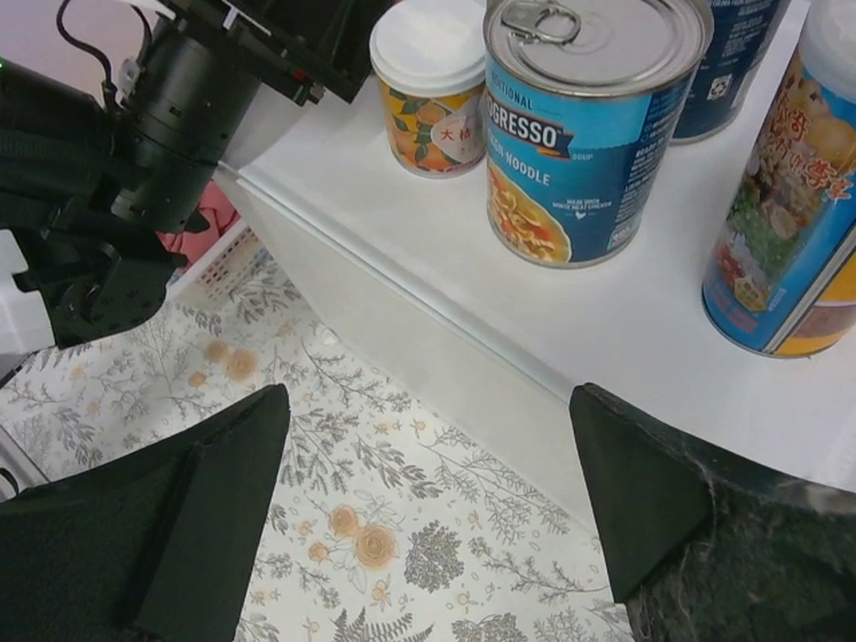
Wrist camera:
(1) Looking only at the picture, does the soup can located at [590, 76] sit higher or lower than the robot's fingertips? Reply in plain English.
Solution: In the picture, the soup can located at [590, 76] appears higher than the robot's fingertips.
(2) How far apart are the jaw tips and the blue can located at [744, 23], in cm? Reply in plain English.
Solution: The separation between the fingertips and the blue can located at [744, 23] measures 21.5 cm.
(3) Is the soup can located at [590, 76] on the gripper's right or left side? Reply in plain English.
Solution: Compared with the jaws, the soup can located at [590, 76] is off to the right.
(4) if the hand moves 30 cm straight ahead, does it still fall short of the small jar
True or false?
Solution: false
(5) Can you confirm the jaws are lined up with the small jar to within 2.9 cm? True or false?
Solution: true
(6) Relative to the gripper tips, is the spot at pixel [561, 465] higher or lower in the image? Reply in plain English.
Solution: The spot at pixel [561, 465] is lower in the image.
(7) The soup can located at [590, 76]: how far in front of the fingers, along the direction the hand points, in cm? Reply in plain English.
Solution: The soup can located at [590, 76] lies ahead of the gripper tips, along the gripper axis, by 11.3 cm.
